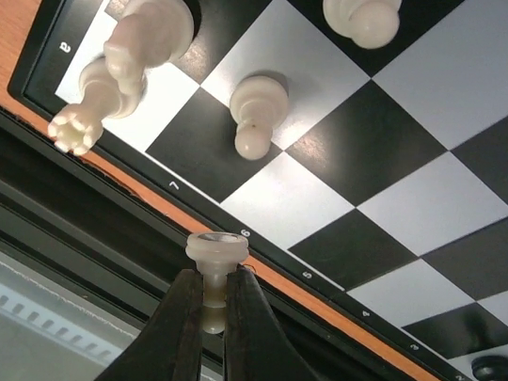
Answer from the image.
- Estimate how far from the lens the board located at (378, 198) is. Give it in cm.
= 11.4
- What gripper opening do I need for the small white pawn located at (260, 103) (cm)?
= 1.4
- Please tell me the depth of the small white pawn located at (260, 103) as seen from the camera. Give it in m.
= 0.092
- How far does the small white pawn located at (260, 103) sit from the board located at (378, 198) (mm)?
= 52
